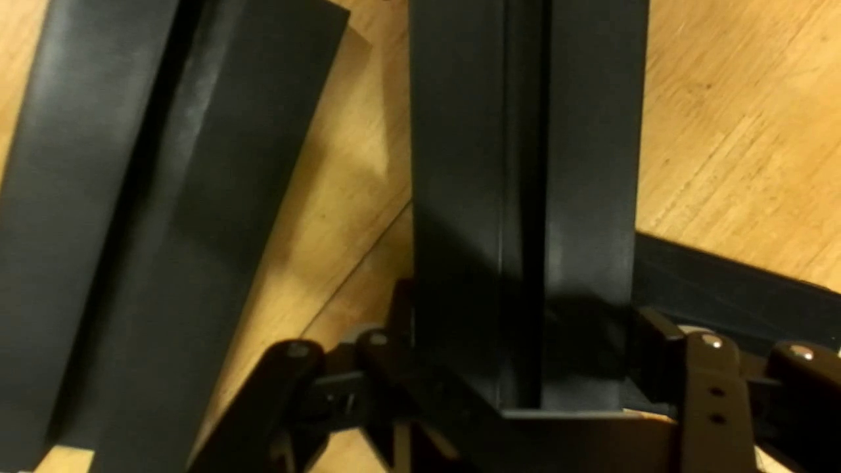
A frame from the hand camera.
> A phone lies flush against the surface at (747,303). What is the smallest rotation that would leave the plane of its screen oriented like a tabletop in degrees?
25 degrees
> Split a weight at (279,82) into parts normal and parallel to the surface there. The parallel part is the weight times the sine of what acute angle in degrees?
3 degrees
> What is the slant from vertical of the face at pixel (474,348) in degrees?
74 degrees
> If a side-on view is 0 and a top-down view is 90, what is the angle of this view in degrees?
71 degrees
